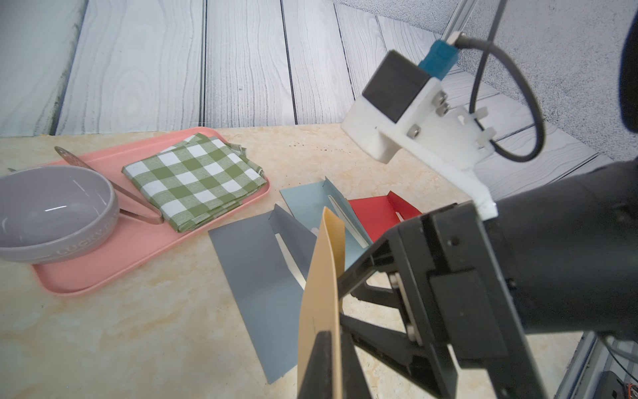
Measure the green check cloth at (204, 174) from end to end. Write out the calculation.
Physical size ≈ 17.6 cm
Edge pixels: (149, 202), (245, 154)
Size in the image = √((245 − 149)² + (202 − 154)²) = 107 px
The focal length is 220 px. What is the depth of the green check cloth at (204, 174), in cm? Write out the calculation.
Distance from the camera = focal length × physical size ÷ size in the image = 220 × 17.6 ÷ 107 = 36.2 cm
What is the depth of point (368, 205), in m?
0.477
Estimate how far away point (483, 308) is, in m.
0.085
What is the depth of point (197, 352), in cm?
24.7
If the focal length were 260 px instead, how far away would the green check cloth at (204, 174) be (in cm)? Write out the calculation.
Distance from the camera = focal length × physical size ÷ size in the image = 260 × 17.6 ÷ 107 = 42.8 cm
